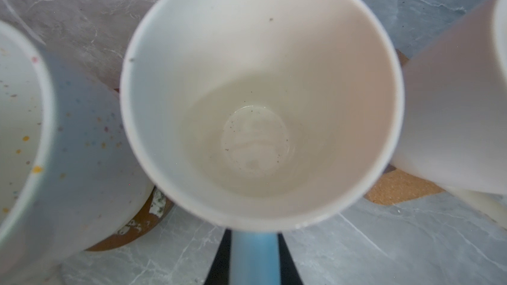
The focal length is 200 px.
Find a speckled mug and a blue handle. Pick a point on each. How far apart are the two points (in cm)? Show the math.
Speckled mug: pixel (61, 184), depth ≈ 6.3 cm
Blue handle: pixel (254, 255), depth ≈ 6.0 cm
Gap across the image ≈ 6.3 cm
Depth gap = 6.3 − 6.0 = 0.3 cm
Straight-line distance = √(gap across the image² + depth gap²) = √(6.3² + 0.3²) = 6.3 cm
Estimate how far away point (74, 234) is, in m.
0.077
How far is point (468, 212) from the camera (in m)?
0.154
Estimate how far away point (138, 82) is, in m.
0.062
